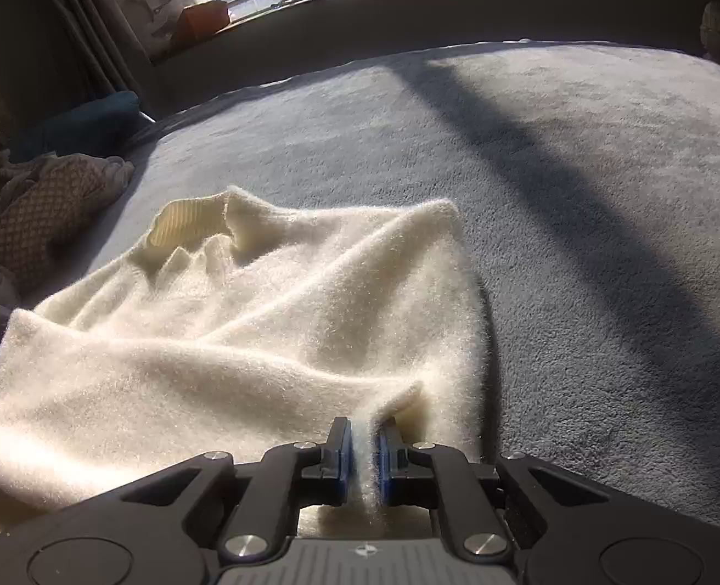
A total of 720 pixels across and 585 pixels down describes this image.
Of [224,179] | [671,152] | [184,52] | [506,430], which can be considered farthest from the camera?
[184,52]

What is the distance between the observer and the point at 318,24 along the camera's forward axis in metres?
1.213

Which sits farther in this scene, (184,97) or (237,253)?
(184,97)

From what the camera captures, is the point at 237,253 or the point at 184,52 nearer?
the point at 237,253

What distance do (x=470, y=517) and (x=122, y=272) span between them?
1.200ft

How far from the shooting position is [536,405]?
0.169m

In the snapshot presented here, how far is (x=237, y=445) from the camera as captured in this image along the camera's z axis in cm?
15.7

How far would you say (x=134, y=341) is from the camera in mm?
215

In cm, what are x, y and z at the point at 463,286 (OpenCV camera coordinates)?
(5.1, -0.3, 20.1)

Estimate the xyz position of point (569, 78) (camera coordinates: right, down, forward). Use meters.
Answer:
(0.266, -0.284, 0.429)

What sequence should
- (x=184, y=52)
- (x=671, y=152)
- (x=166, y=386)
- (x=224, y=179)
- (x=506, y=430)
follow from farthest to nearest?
(x=184, y=52)
(x=224, y=179)
(x=671, y=152)
(x=166, y=386)
(x=506, y=430)

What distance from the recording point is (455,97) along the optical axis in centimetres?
44.6

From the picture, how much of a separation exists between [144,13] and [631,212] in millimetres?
2304

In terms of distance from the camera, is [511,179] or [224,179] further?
[224,179]

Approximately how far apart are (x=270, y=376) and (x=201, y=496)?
10.1 centimetres

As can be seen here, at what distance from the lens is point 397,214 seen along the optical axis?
0.261 meters

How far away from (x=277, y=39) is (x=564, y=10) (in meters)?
0.989

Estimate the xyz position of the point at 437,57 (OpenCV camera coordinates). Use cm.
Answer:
(12.8, -40.5, 61.2)

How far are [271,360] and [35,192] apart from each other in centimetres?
51.3

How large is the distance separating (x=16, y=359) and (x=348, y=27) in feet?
4.562

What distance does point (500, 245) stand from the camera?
24.9cm

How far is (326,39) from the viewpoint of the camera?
1.242m

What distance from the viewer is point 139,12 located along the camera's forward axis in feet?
4.905
